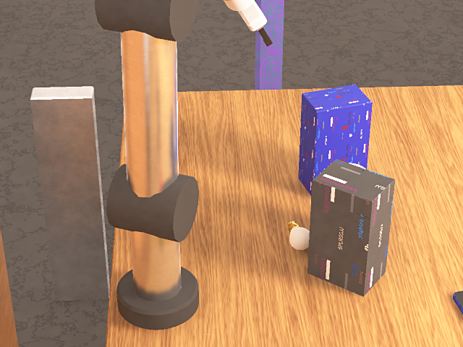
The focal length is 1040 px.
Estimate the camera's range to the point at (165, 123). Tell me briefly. Looking through the camera, the point at (165, 123) is about 1.34 m away.
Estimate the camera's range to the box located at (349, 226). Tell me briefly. Looking through the camera, the box located at (349, 226) is about 1.50 m away.
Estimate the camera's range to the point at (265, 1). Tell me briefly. Looking through the camera, the point at (265, 1) is about 2.69 m away.
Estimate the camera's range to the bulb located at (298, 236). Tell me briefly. Looking through the camera, the bulb located at (298, 236) is about 1.62 m away.
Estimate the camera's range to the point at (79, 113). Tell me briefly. Looking through the camera, the point at (79, 113) is about 2.58 m away.
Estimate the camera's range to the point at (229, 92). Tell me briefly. Looking through the camera, the point at (229, 92) is about 2.07 m away.
